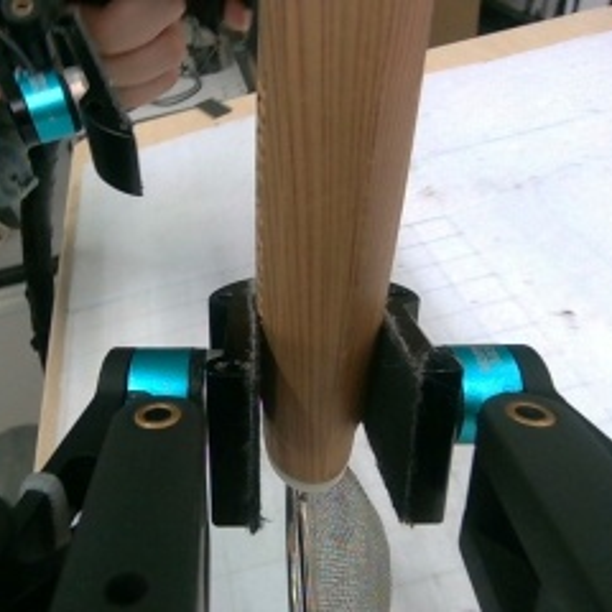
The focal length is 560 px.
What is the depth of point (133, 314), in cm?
33.0
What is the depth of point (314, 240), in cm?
7.6
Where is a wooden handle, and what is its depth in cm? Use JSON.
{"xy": [340, 44], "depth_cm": 6.4}
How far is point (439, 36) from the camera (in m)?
1.776
